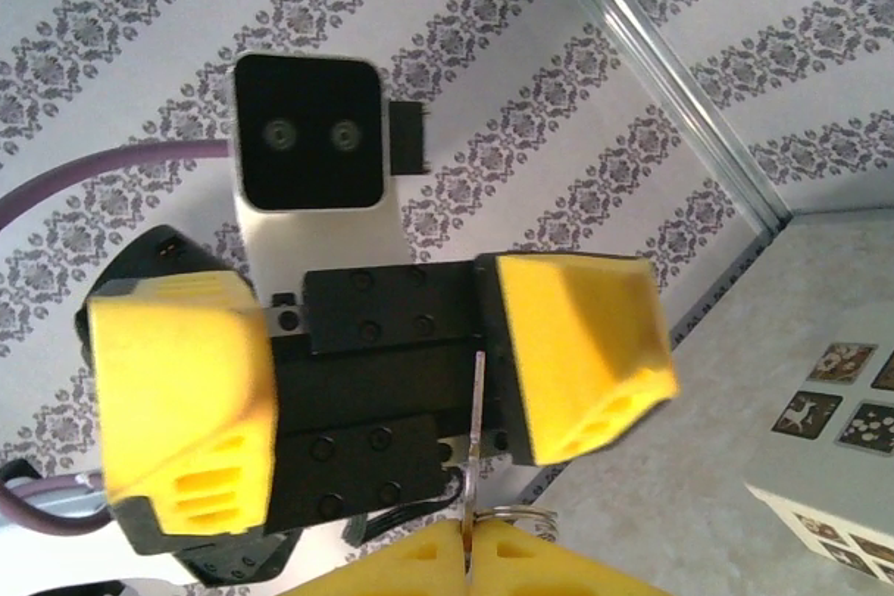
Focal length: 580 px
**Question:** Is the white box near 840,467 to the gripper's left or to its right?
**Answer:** Relative to the end effector, the white box near 840,467 falls on the right.

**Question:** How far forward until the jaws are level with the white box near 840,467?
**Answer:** Looking down the gripper's axis, the fingertips are behind the white box near 840,467 by 21.9 centimetres.

